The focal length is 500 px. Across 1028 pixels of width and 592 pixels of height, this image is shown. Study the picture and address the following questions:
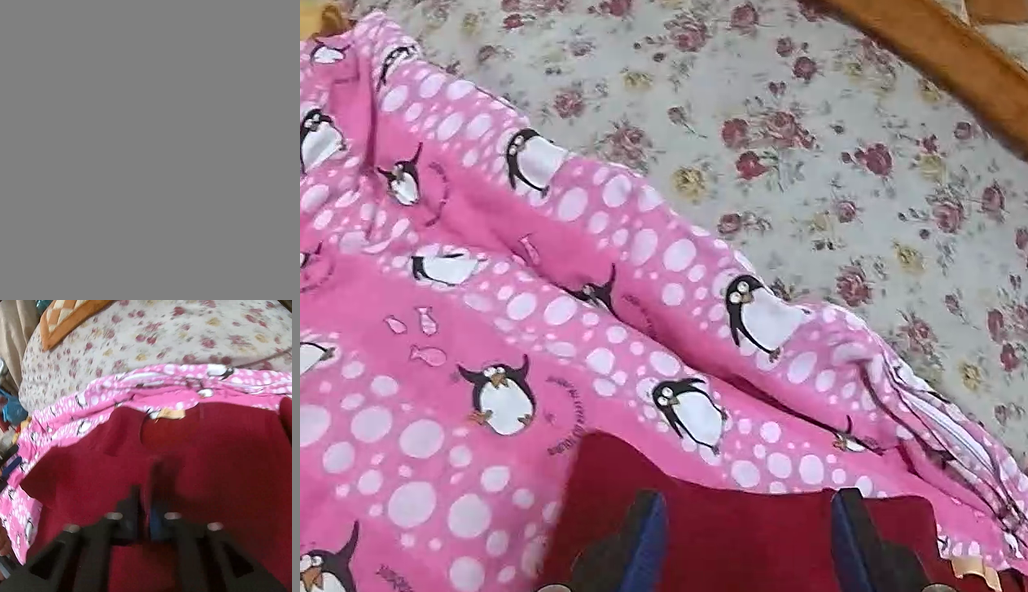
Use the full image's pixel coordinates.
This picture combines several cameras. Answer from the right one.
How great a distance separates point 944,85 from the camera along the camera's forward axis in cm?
34.0

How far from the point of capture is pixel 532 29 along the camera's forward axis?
1.278 ft

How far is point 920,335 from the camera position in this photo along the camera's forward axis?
0.33m

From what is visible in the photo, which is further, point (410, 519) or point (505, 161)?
point (505, 161)

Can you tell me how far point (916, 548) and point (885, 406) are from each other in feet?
0.35

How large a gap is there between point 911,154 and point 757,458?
265mm

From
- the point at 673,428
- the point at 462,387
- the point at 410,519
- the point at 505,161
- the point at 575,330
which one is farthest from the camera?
the point at 505,161

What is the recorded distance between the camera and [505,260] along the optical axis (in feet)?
1.08

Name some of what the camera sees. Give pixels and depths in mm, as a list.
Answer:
- floral bedspread (833, 111): 358 mm
- pink penguin-print quilt (385, 356): 225 mm

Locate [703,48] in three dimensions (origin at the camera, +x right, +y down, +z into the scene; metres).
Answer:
(0.023, -0.201, 0.373)

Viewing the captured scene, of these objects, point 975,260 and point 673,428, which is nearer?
point 673,428

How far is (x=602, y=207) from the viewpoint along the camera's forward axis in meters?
0.33

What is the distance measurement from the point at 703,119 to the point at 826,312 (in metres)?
0.18

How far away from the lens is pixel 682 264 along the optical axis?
320 mm

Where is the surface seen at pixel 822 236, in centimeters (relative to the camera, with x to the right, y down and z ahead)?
(11.3, -4.5, 35.0)

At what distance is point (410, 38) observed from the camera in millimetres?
373

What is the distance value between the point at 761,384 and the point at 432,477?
0.682 ft

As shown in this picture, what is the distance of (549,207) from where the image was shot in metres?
0.34
